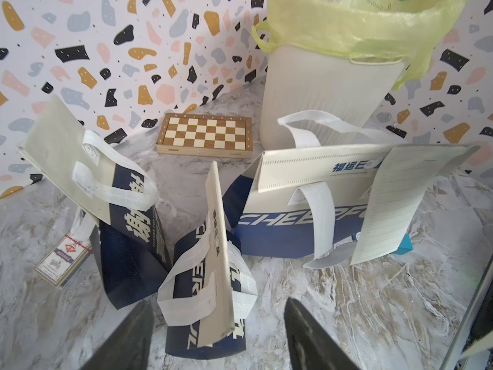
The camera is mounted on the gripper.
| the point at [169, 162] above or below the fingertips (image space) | above |
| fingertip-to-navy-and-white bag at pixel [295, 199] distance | 13.8 cm |
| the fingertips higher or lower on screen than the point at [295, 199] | lower |
